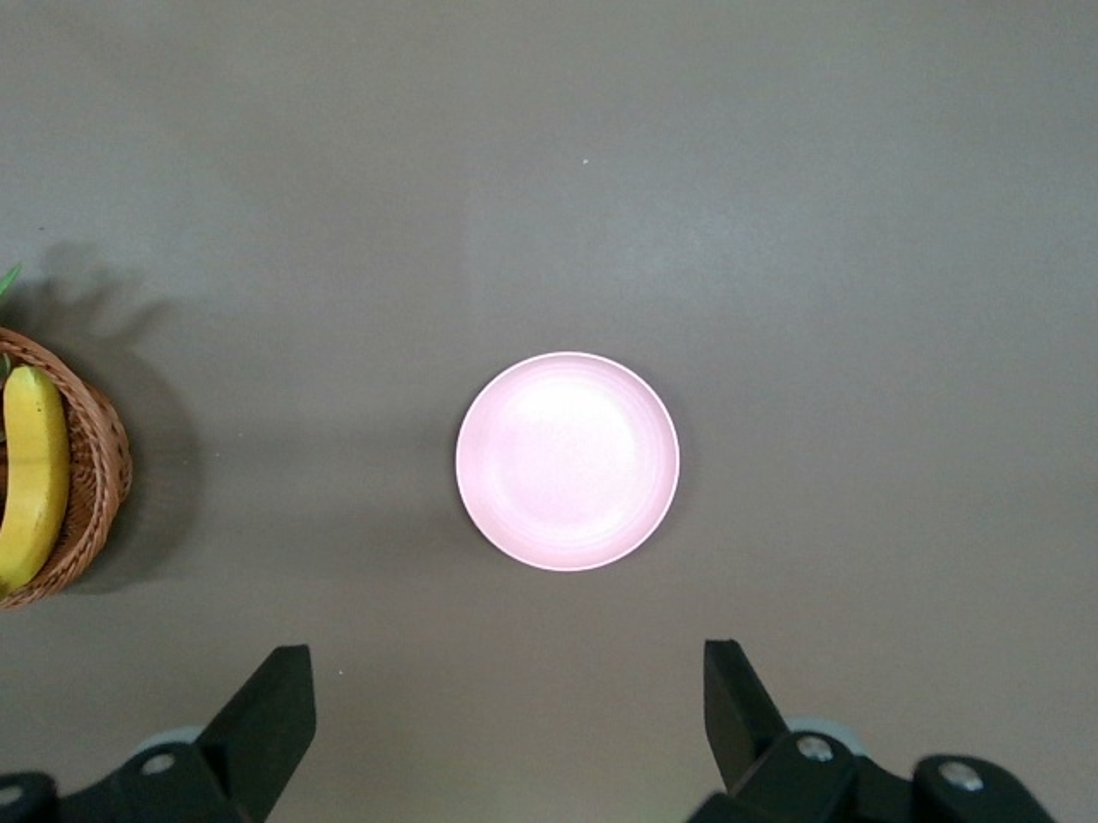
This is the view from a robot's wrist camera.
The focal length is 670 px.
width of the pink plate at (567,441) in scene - 19.5 centimeters.
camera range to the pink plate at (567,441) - 60.0 centimeters.
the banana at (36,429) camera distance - 54.3 centimeters.
